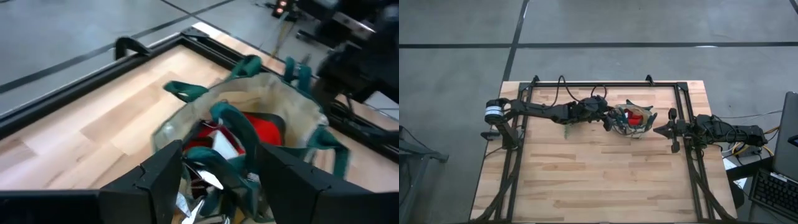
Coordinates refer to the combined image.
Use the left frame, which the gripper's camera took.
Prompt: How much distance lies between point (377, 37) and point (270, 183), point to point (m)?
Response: 0.269 m.

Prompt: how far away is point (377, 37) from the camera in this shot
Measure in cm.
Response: 24.2 cm.

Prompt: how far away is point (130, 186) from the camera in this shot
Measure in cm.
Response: 6.0 cm.

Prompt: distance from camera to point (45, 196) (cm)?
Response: 3.5 cm.

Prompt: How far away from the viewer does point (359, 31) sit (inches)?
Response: 9.7 in.

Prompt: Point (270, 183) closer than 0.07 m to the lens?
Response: No.

